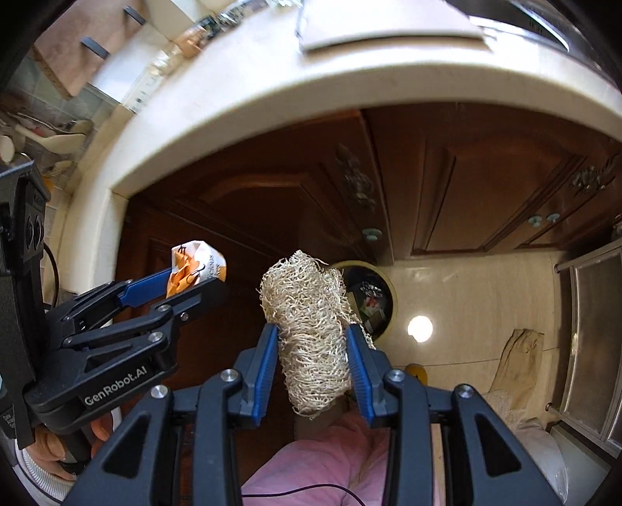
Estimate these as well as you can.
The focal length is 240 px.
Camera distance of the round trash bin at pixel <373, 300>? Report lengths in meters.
roughly 0.781m
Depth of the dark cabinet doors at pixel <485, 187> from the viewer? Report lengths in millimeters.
roughly 277mm
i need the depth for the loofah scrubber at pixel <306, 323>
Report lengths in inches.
roughly 4.5in
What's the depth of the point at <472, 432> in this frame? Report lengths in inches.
roughly 1.6in
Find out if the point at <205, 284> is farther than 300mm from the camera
nope
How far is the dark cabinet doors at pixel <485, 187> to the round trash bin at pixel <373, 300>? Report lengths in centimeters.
roughly 57.0cm
